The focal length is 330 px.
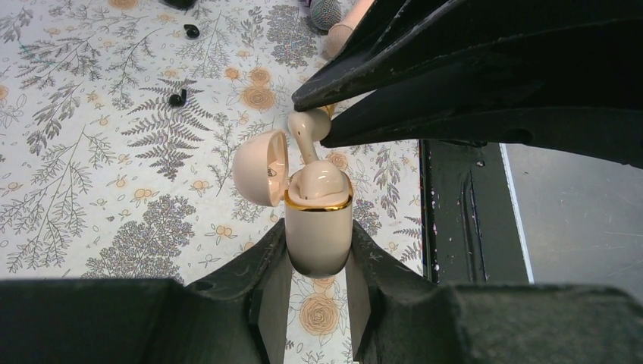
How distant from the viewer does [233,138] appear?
1.335ft

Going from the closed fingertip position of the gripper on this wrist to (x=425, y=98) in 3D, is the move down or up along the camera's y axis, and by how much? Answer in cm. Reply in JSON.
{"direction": "up", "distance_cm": 5.2}

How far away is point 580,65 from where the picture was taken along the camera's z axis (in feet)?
0.305

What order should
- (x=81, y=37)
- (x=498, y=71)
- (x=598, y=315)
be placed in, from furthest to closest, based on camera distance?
(x=81, y=37), (x=498, y=71), (x=598, y=315)

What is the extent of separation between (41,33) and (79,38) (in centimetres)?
4.4

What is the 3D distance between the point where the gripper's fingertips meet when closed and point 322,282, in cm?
21.1

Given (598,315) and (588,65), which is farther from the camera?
(588,65)

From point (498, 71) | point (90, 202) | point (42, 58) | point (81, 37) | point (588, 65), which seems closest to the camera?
point (588, 65)

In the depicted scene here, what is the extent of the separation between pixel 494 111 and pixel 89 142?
0.412 m

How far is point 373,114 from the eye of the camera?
0.438 ft

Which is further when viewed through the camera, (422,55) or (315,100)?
(315,100)

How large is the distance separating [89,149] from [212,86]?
166 millimetres

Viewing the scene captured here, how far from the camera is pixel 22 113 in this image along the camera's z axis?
0.365m

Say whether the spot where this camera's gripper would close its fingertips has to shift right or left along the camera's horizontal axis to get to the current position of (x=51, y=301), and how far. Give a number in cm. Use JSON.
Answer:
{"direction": "left", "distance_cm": 2.5}

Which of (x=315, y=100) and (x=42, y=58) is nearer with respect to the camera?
(x=315, y=100)

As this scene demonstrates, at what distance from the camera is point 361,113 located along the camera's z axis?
139 millimetres

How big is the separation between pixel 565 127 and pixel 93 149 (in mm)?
423

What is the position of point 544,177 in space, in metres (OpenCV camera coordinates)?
(0.331, -0.011, 0.484)

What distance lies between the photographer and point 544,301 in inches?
1.28

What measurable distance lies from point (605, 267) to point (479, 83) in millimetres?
471

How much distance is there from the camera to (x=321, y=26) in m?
0.534

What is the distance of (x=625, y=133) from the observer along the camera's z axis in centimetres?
8.5

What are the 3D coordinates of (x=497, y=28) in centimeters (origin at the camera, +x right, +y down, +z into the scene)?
(4.6, -4.1, 8.5)

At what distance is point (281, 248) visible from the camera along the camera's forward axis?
0.358 feet

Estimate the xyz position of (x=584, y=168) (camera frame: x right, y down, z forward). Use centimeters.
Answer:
(41.6, -2.7, 51.3)

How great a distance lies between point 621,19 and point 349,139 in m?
0.087

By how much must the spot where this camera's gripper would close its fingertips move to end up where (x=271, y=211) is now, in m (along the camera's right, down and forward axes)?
(-0.056, 0.011, 0.222)
